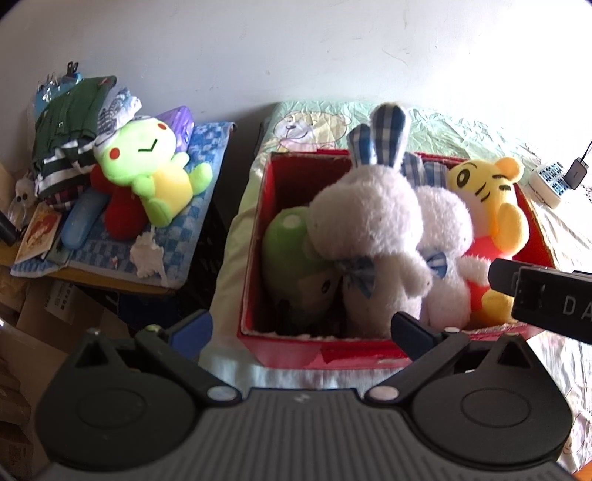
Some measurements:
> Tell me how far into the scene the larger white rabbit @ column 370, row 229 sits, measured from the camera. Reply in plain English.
The depth is 14.9 cm.
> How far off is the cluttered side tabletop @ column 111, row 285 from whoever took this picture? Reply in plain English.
Its depth is about 35.7 cm.
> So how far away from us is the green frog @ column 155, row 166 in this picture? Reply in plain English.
It's 35.5 cm away.
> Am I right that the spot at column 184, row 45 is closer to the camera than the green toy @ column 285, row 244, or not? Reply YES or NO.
NO.
